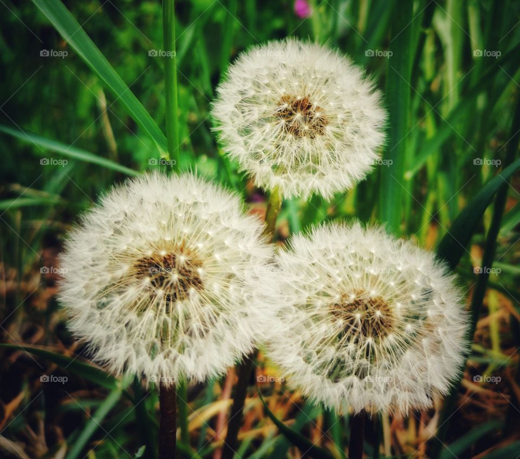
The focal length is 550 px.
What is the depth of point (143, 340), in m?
0.11
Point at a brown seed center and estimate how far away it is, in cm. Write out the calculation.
Pixel: (172, 272)
Edges: (135, 266), (200, 276)
Apparent size = √((200 - 135)² + (276 - 266)²) = 66 px
Physical size ≈ 1.4 cm
Depth = focal length × physical size / apparent size = 550 × 1.4 / 66 = 11.7 cm
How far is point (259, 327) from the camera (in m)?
0.11
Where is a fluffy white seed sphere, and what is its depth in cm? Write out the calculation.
Pixel: (166, 278)
Edges: (90, 346), (242, 210)
Apparent size = √((242 - 90)² + (346 - 210)²) = 204 px
Physical size ≈ 4.3 cm
Depth = focal length × physical size / apparent size = 550 × 4.3 / 204 = 11.6 cm
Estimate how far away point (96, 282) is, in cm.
11.4
